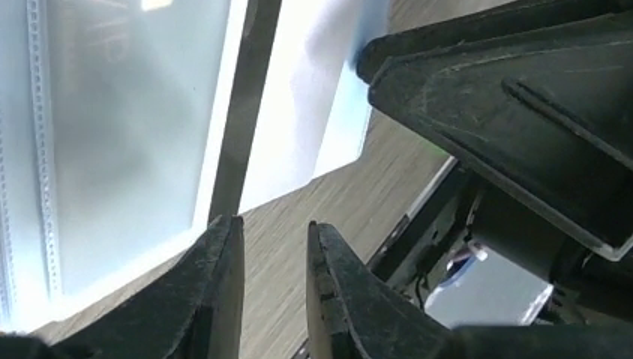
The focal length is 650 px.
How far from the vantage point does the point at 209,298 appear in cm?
9.4

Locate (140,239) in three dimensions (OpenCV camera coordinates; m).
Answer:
(-0.045, 0.015, 0.165)

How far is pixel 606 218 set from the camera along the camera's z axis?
184 mm

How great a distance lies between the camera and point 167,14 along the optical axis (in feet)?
0.447

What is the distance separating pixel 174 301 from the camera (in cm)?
9.1

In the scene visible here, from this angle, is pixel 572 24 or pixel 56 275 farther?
pixel 572 24

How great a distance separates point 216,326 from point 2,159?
0.200ft

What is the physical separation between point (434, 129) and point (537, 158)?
0.100ft

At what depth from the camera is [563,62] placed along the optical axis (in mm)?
170

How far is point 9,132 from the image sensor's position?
0.395ft

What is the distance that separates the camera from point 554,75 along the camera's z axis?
6.76 inches

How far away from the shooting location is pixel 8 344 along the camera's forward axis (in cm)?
3.4

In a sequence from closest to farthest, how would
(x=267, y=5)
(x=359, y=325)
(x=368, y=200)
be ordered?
(x=359, y=325)
(x=267, y=5)
(x=368, y=200)

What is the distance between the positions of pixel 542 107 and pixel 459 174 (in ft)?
0.617

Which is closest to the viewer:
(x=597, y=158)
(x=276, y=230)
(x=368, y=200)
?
(x=597, y=158)

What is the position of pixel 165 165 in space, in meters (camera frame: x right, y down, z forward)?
(-0.037, -0.003, 0.159)

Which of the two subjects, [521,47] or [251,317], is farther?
[251,317]

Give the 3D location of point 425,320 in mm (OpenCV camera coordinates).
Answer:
(14, 18, 87)

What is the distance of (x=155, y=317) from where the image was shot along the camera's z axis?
85 millimetres

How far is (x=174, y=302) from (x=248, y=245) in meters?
0.144

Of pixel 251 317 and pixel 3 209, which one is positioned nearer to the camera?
pixel 3 209

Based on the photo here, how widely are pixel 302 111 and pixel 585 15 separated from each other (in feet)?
0.288
